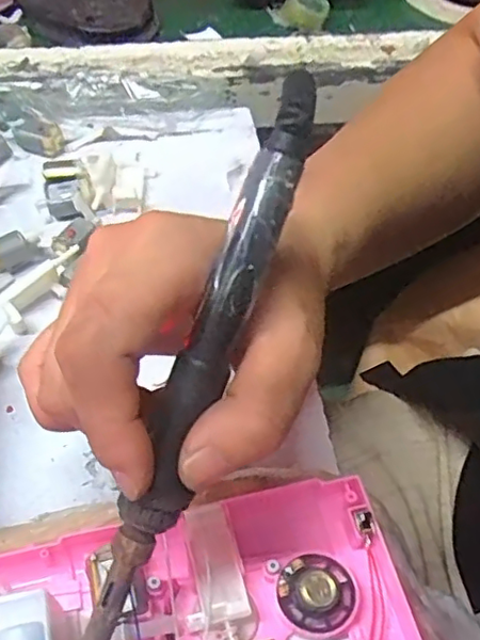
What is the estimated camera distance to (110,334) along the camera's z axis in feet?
0.541

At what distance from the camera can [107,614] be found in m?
0.188

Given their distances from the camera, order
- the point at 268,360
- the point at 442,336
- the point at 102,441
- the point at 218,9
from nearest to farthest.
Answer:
the point at 102,441 < the point at 268,360 < the point at 218,9 < the point at 442,336

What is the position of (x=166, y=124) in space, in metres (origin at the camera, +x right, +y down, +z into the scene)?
(-0.052, -0.132, 0.461)

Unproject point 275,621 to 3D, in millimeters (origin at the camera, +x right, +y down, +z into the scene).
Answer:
(14, 113, 230)

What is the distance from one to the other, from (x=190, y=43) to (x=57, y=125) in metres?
0.132

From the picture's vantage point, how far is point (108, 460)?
169mm

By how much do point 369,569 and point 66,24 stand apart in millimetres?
458

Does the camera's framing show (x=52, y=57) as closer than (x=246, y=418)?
No

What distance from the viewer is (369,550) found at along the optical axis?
0.241 metres

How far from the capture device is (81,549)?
23.9 centimetres

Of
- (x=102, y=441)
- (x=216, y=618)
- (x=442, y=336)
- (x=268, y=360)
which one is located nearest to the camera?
(x=102, y=441)

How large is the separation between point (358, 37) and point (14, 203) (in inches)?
11.63

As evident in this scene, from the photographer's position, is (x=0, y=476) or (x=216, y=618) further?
(x=0, y=476)

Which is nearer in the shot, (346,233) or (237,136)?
(346,233)

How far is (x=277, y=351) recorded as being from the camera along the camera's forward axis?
0.628ft

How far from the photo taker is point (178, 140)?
0.458 m

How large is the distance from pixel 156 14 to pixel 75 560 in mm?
444

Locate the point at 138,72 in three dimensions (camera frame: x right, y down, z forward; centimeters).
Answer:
(-7.4, -17.3, 47.7)

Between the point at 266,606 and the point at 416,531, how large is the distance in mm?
142

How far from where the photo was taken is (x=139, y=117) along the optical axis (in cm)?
46.2

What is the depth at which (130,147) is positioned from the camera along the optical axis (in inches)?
17.74

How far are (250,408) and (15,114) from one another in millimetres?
340
